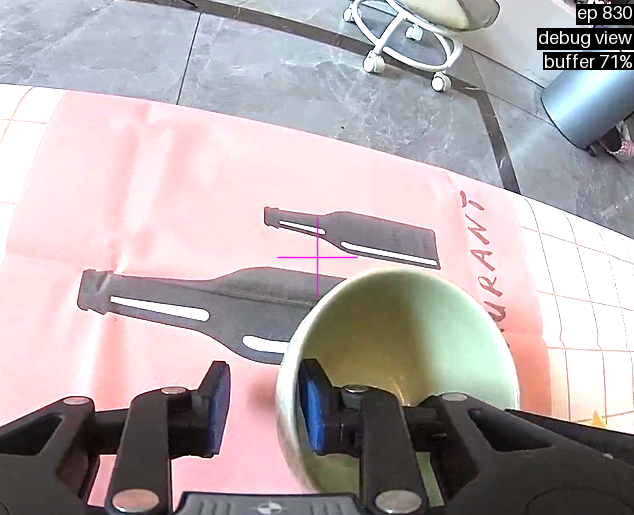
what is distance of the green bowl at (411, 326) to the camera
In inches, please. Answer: 6.7 inches
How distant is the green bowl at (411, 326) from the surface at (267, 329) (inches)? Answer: 2.3 inches
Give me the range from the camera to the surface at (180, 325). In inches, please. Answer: 6.7 inches
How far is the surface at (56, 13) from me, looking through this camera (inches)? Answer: 27.5 inches
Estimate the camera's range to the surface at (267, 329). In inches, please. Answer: 7.2 inches
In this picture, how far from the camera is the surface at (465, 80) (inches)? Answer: 43.5 inches
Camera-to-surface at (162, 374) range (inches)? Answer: 6.3 inches
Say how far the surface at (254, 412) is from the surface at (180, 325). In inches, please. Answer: 1.8 inches
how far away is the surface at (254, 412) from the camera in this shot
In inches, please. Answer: 6.6 inches
